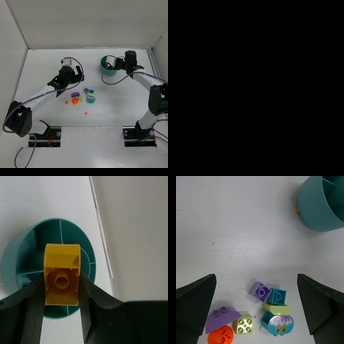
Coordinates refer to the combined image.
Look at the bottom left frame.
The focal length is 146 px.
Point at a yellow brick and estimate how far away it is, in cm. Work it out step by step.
Location: (62, 264)
Edges: (61, 305), (62, 244)
Span in the image = sqrt((62 - 61)^2 + (305 - 244)^2) = 61 px
Real span: about 5.5 cm
Distance from the camera = focal length * real span / span in the image = 146 * 5.5 / 61 = 13.2 cm
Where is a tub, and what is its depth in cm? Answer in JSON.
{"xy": [14, 264], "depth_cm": 17.1}
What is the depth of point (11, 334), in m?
0.060
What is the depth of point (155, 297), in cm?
39.6
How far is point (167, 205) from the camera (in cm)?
31.9
